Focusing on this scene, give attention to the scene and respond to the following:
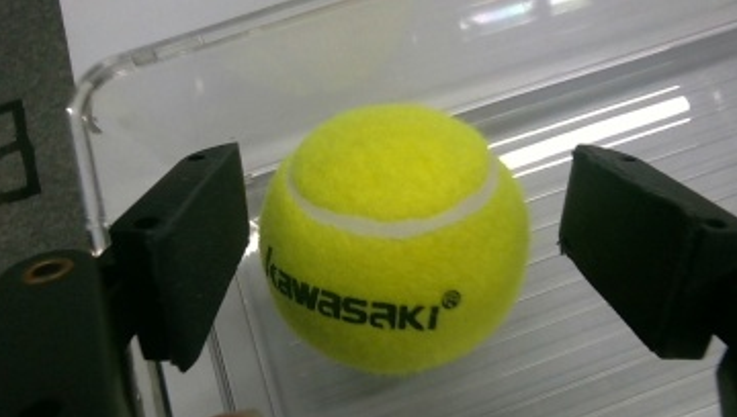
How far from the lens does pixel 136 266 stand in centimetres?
7.2

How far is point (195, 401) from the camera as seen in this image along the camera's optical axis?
144 mm

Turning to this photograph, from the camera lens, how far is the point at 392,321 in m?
0.084

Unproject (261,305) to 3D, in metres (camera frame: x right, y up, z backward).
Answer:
(-0.036, -0.033, -0.150)

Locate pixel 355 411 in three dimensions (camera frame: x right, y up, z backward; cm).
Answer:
(-0.4, -6.5, -14.2)

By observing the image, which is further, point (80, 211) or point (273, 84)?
point (80, 211)

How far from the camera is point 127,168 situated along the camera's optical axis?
16.1 cm

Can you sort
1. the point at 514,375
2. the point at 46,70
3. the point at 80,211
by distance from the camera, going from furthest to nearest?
the point at 46,70
the point at 80,211
the point at 514,375

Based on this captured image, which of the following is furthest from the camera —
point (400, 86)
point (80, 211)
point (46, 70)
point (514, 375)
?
point (46, 70)

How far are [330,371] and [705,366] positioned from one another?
0.402ft

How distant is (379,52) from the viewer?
0.167 m

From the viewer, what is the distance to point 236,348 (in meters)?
0.147

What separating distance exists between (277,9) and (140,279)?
0.440 feet

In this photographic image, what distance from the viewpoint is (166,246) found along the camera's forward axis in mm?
72

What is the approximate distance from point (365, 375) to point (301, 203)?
7.9 centimetres

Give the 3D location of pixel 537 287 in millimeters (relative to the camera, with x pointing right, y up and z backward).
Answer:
(57, -27, -148)

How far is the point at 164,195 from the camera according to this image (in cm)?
8.0

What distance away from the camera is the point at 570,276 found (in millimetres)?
149

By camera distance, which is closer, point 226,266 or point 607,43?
point 226,266

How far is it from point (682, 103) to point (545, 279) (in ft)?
0.279

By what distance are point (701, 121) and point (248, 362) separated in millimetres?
182

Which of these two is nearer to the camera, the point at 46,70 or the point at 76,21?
the point at 76,21

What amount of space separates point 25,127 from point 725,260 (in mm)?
1159
